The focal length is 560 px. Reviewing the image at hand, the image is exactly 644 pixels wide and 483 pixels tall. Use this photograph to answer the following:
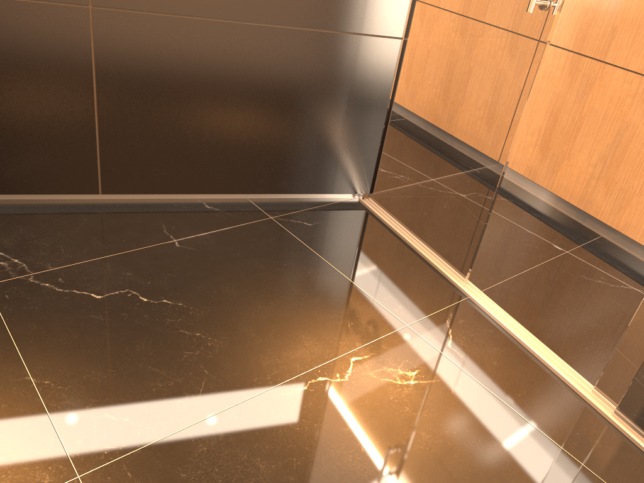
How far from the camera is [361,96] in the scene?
2.92 meters

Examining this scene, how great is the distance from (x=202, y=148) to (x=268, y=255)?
2.17ft

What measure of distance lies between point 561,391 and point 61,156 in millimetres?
2396

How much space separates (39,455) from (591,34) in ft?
11.1

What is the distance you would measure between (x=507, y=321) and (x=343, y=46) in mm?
1520

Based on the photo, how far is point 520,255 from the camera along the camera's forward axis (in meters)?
3.02

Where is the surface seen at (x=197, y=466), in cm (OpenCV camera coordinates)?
(-36, 65, 161)

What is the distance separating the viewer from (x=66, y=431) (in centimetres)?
164

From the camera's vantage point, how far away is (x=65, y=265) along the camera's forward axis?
2.33 meters

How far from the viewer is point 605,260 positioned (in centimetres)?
312

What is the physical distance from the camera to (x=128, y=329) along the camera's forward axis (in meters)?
2.05

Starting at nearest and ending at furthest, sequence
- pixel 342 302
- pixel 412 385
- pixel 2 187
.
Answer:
pixel 412 385 → pixel 342 302 → pixel 2 187

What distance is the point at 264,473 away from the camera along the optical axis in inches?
63.8

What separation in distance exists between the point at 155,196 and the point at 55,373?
1.29m

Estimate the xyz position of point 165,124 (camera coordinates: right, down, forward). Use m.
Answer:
(-0.76, -0.57, 2.69)

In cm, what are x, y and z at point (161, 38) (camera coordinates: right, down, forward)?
(-71, -90, 248)

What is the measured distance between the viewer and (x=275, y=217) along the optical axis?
9.69ft

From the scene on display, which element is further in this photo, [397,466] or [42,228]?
[42,228]

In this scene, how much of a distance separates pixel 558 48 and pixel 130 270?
2.82m

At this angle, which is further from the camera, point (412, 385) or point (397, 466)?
point (412, 385)

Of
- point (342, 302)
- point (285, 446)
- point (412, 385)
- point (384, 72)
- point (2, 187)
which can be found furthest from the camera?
point (384, 72)

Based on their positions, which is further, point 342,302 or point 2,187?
point 2,187

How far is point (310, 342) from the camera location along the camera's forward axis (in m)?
2.14
